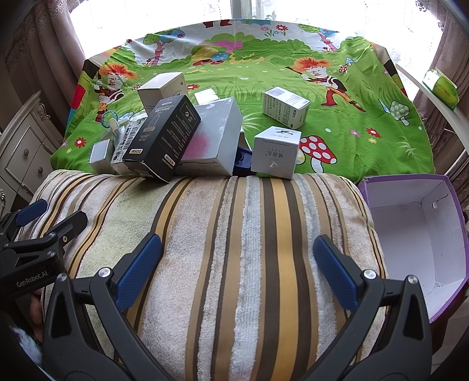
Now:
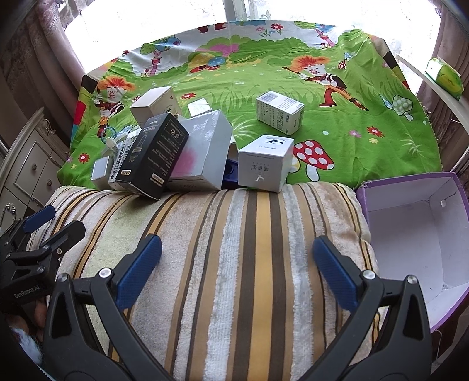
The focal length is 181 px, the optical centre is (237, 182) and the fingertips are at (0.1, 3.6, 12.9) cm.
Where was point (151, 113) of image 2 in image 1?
[161, 96]
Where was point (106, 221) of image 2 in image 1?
[110, 204]
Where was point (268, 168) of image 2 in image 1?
[282, 155]
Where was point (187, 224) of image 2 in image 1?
[204, 206]
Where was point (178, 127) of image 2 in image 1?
[192, 110]
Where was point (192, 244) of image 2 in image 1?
[211, 227]
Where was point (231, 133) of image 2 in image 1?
[241, 122]
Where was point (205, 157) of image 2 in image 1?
[219, 141]
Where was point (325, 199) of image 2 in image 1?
[335, 187]
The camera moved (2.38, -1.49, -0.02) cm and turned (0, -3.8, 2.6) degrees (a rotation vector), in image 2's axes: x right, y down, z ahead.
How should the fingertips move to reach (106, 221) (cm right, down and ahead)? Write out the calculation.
In image 1: (110, 204)
Lens distortion: too large to triangulate
Estimated depth ≈ 13.6 cm
Right of the camera ≈ -12.5 cm
Down from the camera ≈ 3.7 cm
Offset = (right, down, depth) - fingertips = (-12.5, 3.7, 13.6) - (0.1, 3.6, 12.9) = (-12.6, 0.1, 0.7) cm
Between the fingers? no
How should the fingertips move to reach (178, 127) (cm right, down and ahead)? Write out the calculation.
In image 1: (192, 110)
Lens distortion: small
Corrected for the turn = (192, 110) rotated by (0, 3.8, -2.6) degrees = (201, 113)
Shift in x = 201 - 178 = 23 px
Pixels from centre = 201 - 237 = -36 px
Depth = (focal length * move right - pixels from centre * move ahead) / shift = (181 * 2.38 - (-36) * (-0.02)) / 23 = (430.78 - 0.72) / 23 = 430.06 / 23 = 18.7 cm
Right of the camera ≈ -6.5 cm
Down from the camera ≈ -6.0 cm
Offset = (right, down, depth) - fingertips = (-6.5, -6.0, 18.7) - (0.1, 3.6, 12.9) = (-6.6, -9.6, 5.8) cm
Between the fingers? no
